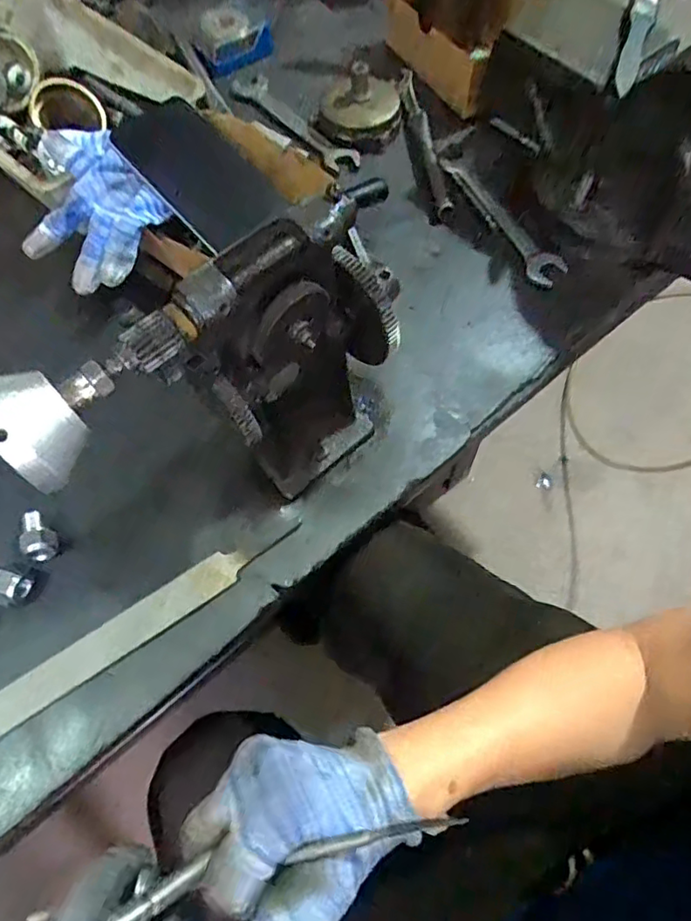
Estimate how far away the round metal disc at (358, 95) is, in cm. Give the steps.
Opposite edges: (318, 109), (400, 109)
True size across the line of sight ≈ 7.7 cm
Apparent size = 400 - 318 = 82 px
Focal length ≈ 590 px
Distance = focal length * true size / apparent size = 590 * 7.7 / 82 = 55.4 cm
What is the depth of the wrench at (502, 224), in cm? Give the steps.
Opposite edges: (440, 158), (556, 273)
True size across the line of sight ≈ 14.3 cm
Apparent size = sqrt((556 - 440)^2 + (273 - 158)^2) = 163 px
Distance = focal length * true size / apparent size = 590 * 14.3 / 163 = 51.8 cm
